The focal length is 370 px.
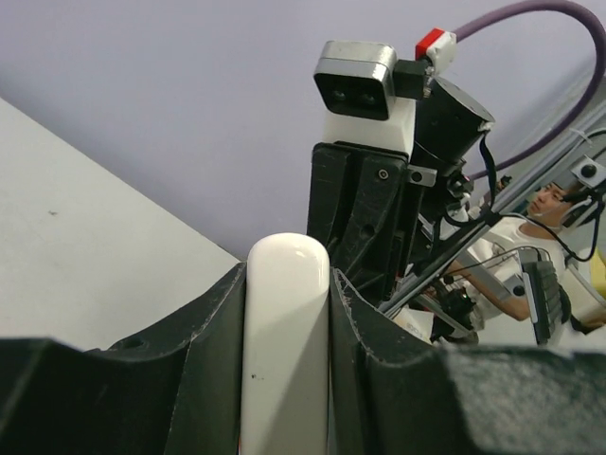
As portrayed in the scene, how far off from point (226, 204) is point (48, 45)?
43.3cm

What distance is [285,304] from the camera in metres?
0.119

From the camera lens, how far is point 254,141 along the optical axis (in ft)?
2.399

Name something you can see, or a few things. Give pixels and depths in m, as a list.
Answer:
- shell [284,341]: 0.117 m

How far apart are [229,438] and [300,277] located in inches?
2.01

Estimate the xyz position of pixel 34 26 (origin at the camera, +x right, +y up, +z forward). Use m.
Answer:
(-0.479, 0.369, 0.662)

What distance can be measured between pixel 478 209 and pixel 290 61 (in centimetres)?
40.7

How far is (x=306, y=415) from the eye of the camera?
0.117 meters

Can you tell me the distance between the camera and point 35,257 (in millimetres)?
504

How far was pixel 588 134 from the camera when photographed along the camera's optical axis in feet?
1.676

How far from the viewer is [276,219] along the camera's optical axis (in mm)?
806

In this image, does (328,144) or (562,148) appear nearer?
(328,144)

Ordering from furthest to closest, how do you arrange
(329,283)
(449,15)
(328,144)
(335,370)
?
1. (449,15)
2. (328,144)
3. (329,283)
4. (335,370)

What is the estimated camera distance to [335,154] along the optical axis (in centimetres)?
22.2

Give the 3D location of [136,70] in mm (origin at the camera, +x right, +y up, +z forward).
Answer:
(-305, 299, 685)

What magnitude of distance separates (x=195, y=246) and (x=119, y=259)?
0.550ft

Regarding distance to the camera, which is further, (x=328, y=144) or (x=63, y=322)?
(x=63, y=322)

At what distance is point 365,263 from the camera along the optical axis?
24.0 cm
